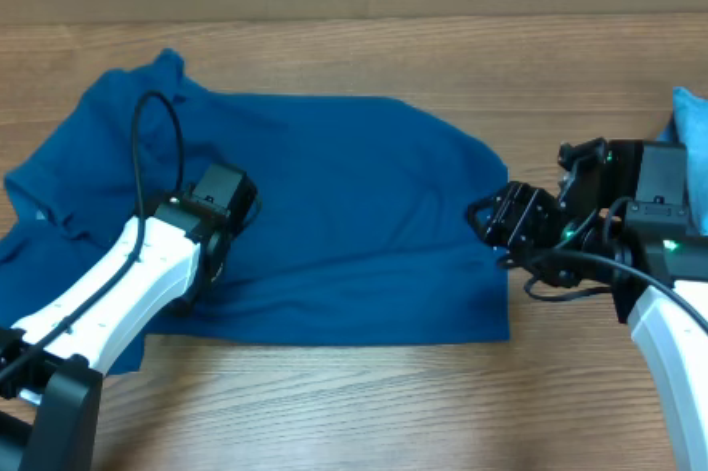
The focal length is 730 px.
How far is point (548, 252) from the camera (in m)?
0.678
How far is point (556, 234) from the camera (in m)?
0.670
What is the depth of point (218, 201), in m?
0.696
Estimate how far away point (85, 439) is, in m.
0.472
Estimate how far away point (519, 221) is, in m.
0.683
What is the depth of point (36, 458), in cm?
45.2
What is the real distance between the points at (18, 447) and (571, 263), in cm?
48.8
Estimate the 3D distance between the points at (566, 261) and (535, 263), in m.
0.042
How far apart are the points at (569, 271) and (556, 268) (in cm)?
1.5
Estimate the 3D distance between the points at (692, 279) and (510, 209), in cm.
20.7
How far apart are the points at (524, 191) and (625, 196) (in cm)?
10.4
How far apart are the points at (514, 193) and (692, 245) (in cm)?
18.8
